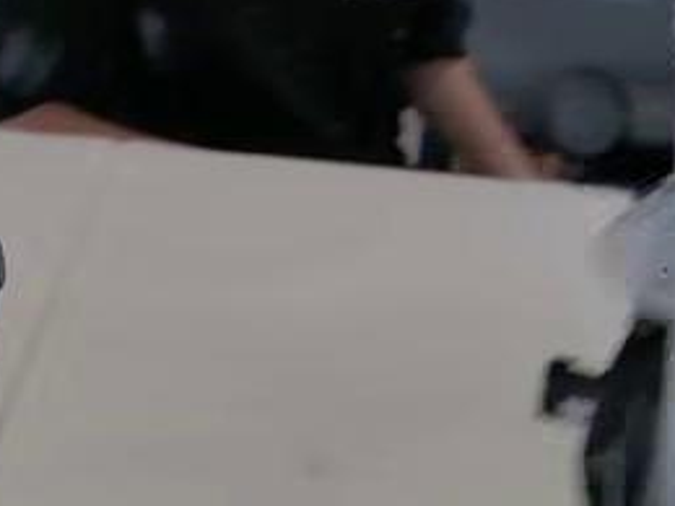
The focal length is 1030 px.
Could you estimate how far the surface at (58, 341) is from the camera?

approx. 524 mm

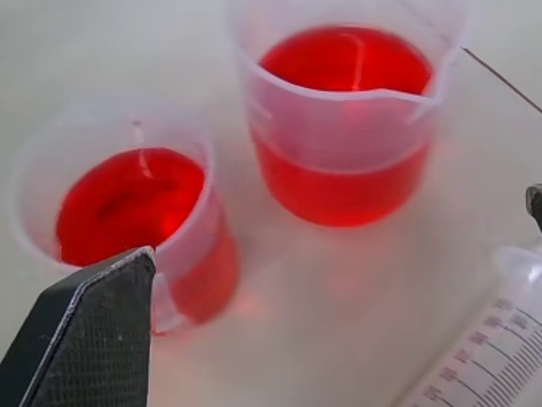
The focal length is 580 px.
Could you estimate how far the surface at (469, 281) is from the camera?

approx. 261 mm

